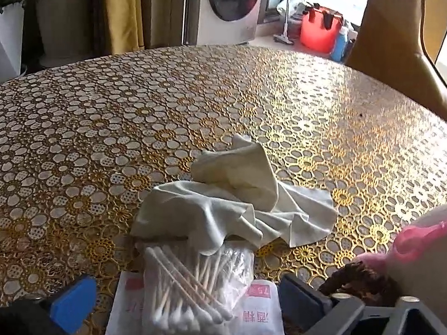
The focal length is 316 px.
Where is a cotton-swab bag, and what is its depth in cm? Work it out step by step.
Pixel: (191, 301)
Endpoints: (143, 302), (241, 307)
Size in the image = sqrt((241 - 143)^2 + (307 - 302)^2) = 98 px
Physical size ≈ 4.7 cm
Distance from the camera = focal length * physical size / size in the image = 316 * 4.7 / 98 = 15.2 cm
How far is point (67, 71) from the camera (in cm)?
36.6
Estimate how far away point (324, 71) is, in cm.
42.3
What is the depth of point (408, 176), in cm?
27.1
